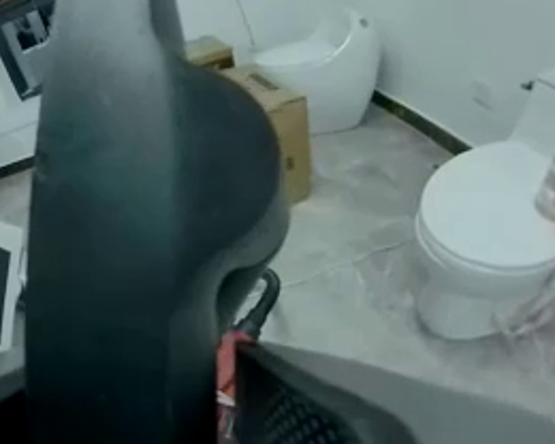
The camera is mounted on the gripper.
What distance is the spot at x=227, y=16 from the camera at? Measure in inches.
~67.3in.

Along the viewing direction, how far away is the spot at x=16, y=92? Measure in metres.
~1.593m.

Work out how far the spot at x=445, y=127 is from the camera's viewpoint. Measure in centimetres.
~157.7cm.

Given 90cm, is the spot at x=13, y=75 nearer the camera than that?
Nope.

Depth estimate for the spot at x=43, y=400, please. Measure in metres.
~0.052m.

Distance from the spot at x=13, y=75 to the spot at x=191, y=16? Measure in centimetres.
~132.6cm.

